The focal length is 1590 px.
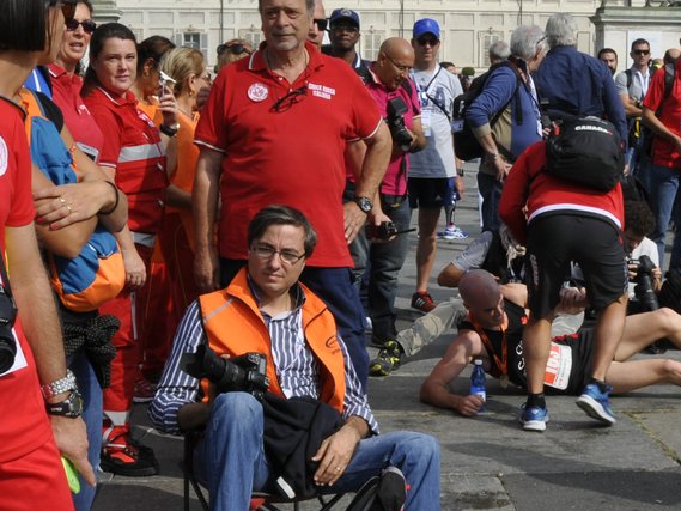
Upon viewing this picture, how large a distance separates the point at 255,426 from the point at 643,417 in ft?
11.2

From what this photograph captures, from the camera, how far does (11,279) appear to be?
11.1 ft

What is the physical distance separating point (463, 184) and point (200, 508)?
21.1 metres

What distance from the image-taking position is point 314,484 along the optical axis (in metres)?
4.91

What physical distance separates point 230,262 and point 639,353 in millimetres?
3426

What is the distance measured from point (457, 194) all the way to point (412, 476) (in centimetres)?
842

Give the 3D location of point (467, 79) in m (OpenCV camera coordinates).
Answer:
(2.60, -3.60, 32.46)

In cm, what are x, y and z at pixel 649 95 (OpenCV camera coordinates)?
(245, -127, 1249)

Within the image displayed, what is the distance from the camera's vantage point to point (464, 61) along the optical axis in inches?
2926

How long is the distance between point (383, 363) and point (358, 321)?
2792mm

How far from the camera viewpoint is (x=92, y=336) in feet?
17.1

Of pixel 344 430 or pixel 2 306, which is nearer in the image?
pixel 2 306

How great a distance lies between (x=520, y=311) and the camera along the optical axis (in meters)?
8.09

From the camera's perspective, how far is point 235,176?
6.31 meters

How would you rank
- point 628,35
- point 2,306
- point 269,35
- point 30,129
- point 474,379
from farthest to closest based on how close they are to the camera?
point 628,35 → point 474,379 → point 269,35 → point 30,129 → point 2,306

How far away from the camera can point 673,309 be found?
28.4 feet

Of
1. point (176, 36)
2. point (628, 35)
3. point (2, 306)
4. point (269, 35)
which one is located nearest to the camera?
point (2, 306)

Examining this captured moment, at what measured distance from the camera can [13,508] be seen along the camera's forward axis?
127 inches

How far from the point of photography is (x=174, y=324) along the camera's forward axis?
8.28 meters

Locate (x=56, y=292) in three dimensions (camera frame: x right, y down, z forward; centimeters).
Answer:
(-88, 12, 503)

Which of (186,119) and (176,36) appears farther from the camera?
(176,36)

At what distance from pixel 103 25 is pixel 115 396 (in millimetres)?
1948
